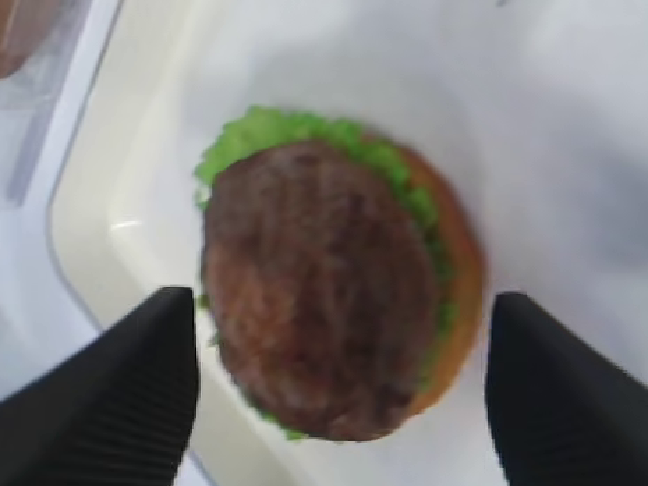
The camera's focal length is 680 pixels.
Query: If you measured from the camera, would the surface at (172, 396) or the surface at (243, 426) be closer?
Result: surface at (172, 396)
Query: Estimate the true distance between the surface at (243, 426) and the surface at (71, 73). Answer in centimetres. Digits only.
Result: 18.5
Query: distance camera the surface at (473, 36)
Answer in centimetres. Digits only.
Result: 19.7
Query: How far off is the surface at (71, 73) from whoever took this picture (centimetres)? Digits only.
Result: 33.0
